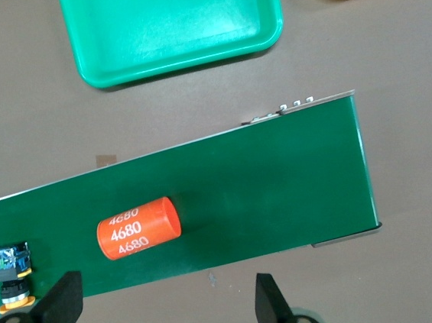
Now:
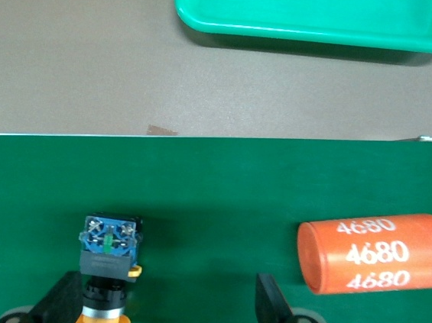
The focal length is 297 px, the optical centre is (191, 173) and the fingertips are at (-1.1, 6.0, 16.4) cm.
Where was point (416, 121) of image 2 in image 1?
[273, 95]
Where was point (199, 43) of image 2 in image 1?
[109, 90]
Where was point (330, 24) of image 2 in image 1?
[190, 48]
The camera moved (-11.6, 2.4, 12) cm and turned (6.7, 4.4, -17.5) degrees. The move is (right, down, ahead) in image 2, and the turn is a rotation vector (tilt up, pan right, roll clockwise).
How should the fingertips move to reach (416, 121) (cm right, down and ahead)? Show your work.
Same point in image 1: (273, 95)
Lens distortion: small
Corrected for the turn = (273, 95) rotated by (-6.7, -4.4, 17.5) degrees = (262, 155)
Disparity in x = 262 - 416 = -154 px
Pixels from centre = 262 - 191 = 71 px
Depth = (focal length * move right - pixels from centre * move ahead) / disparity = (297 * (-11.6) - 71 * 12) / (-154) = (-3445.2 - 852) / (-154) = -4297.2 / (-154) = 27.9 cm
Right of the camera: about 21.4 cm
Down from the camera: about -4.9 cm
Offset = (right, down, depth) - fingertips = (21.4, -4.9, 27.9) - (-1.1, 6.0, 16.4) = (22.5, -10.9, 11.5) cm
Would closing now pinch that exact spot? no
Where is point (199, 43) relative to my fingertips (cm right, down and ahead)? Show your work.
Same point in image 1: (109, 90)
Lens distortion: small
Corrected for the turn = (109, 90) rotated by (-6.7, -4.4, 17.5) degrees = (111, 101)
Disparity in x = 111 - 199 = -88 px
Pixels from centre = 111 - 191 = -80 px
Depth = (focal length * move right - pixels from centre * move ahead) / disparity = (297 * (-11.6) - (-80) * 12) / (-88) = (-3445.2 - (-960)) / (-88) = -2485.2 / (-88) = 28.2 cm
Right of the camera = (x - centre x) * depth / focal length = (199 - 191) * 28.2 / 297 = 0.8 cm
Down from the camera = (y - centre y) * depth / focal length = (43 - 173) * 28.2 / 297 = -12.3 cm
Offset = (right, down, depth) - fingertips = (0.8, -12.3, 28.2) - (-1.1, 6.0, 16.4) = (1.9, -18.3, 11.8) cm
Would closing now pinch that exact spot? no
